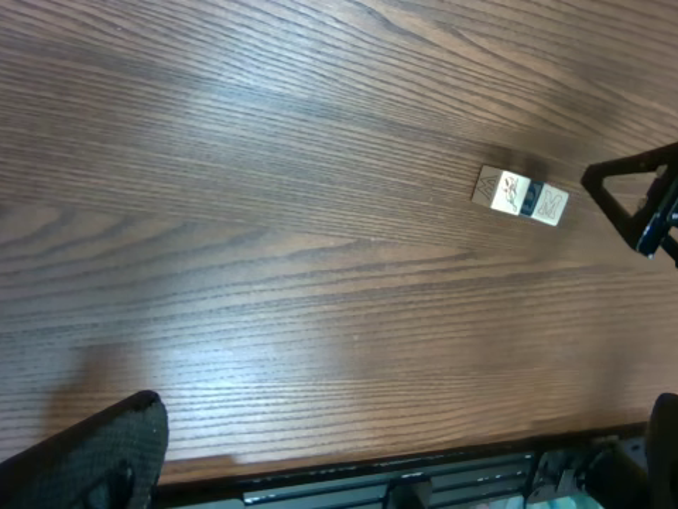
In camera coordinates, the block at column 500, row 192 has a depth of 35 cm.
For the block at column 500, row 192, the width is 4 cm.
